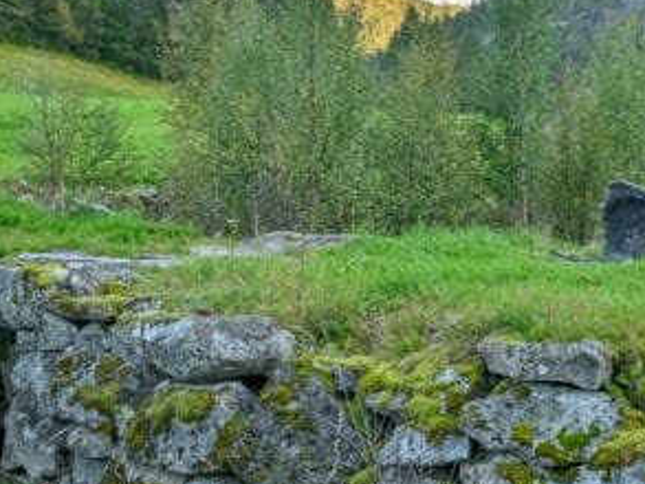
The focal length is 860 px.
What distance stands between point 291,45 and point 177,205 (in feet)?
13.5

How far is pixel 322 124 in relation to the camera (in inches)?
505

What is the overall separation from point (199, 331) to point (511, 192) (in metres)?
10.3

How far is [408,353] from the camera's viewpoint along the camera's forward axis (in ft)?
19.7

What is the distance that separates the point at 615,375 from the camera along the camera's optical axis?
5.03m

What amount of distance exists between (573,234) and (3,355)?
1097 centimetres

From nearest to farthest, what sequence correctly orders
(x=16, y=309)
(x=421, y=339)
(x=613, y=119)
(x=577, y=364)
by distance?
(x=577, y=364) → (x=421, y=339) → (x=16, y=309) → (x=613, y=119)

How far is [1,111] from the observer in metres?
25.7

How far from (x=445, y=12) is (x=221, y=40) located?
3.94 metres

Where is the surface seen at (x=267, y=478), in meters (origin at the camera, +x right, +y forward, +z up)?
(-0.37, 5.74, -1.58)

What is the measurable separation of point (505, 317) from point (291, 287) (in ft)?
6.74

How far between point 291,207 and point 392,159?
76.3 inches

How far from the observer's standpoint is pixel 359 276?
7.42m

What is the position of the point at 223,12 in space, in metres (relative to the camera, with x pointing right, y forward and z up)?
(-1.75, 14.99, 4.05)

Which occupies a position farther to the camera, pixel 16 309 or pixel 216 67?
pixel 216 67

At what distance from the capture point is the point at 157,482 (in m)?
6.34

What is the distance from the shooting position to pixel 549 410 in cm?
486

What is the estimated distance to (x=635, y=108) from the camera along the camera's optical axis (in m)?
16.4

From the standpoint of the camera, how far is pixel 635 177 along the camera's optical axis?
53.2 ft

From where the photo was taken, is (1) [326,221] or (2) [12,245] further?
(1) [326,221]

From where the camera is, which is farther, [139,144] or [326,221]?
[139,144]

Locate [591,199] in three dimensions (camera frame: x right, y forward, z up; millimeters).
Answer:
(5094, 16467, 820)

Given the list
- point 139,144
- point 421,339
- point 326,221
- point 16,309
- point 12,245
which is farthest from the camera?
point 139,144
